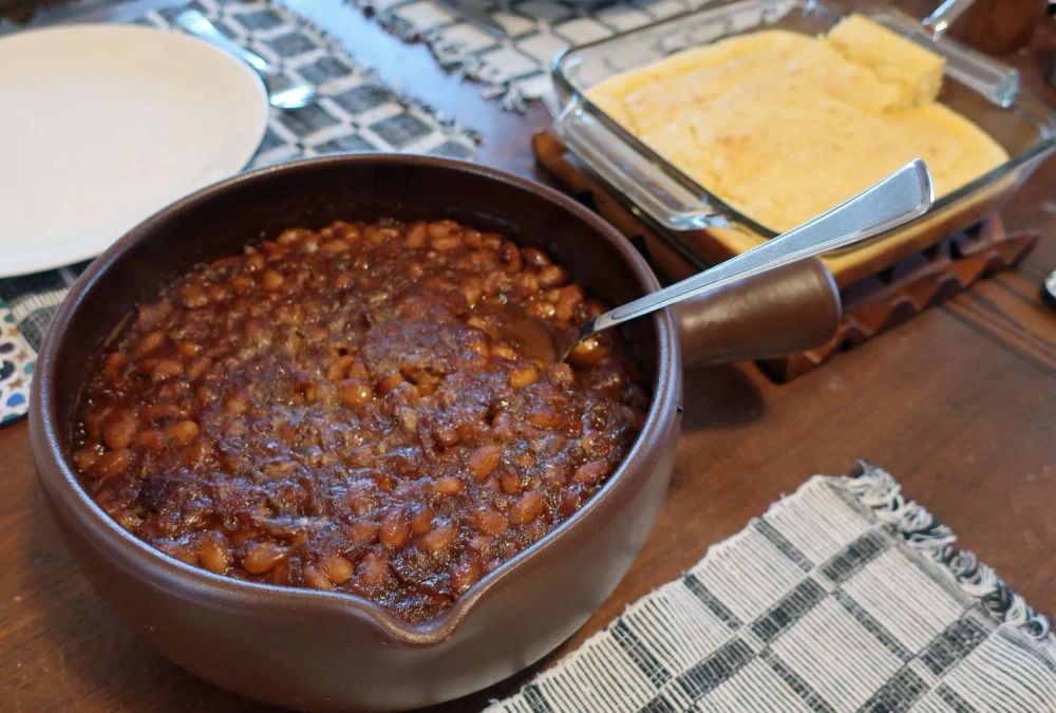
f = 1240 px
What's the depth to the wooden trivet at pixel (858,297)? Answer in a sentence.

From where the picture was taken, the wooden trivet at pixel (858,297) is about 60.0cm away.

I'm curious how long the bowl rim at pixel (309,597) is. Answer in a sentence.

Based on the photo, the length of the bowl rim at pixel (309,597) is estimated at 21.6cm.

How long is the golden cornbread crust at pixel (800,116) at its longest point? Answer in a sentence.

The true length of the golden cornbread crust at pixel (800,116), not its pixel size, is 22.6cm.

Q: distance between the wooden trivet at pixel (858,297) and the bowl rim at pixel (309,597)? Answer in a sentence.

The vector from the wooden trivet at pixel (858,297) to the bowl rim at pixel (309,597) has a length of 33.0cm.

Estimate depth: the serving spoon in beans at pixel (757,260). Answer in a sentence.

Seen from the camera, the serving spoon in beans at pixel (757,260) lies at a depth of 46.6cm.

